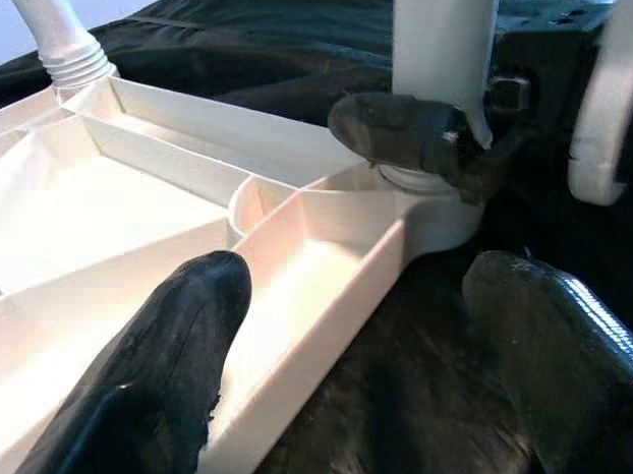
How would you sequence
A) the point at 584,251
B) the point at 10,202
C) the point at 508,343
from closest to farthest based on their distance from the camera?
the point at 508,343 → the point at 584,251 → the point at 10,202

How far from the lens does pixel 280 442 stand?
13.0 cm

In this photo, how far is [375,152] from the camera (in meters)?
0.144

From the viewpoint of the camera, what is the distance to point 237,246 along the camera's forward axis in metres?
0.142

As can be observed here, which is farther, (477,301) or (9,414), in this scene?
(9,414)

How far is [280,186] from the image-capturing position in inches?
6.89

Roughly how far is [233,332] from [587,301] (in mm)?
71

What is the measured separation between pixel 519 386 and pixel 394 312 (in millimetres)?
83

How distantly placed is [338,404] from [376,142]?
3.58 inches

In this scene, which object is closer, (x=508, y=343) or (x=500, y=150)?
(x=508, y=343)

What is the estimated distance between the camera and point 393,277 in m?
0.159

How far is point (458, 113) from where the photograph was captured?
122 mm

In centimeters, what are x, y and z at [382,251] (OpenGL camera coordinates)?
(2.3, -0.5, -14.2)

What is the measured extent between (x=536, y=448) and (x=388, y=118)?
101mm

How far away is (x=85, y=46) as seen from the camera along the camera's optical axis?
0.929ft

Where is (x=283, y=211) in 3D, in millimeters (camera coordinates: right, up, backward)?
(-13, 10, -163)

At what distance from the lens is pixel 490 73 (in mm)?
127

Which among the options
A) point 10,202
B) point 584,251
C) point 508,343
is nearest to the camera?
point 508,343

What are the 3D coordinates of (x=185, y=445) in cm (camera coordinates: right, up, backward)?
(-2.1, -3.4, -6.5)

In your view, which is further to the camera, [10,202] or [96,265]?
[10,202]

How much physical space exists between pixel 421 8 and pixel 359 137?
0.147 feet

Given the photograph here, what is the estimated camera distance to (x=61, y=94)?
0.949ft

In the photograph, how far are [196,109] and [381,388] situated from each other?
0.198 m
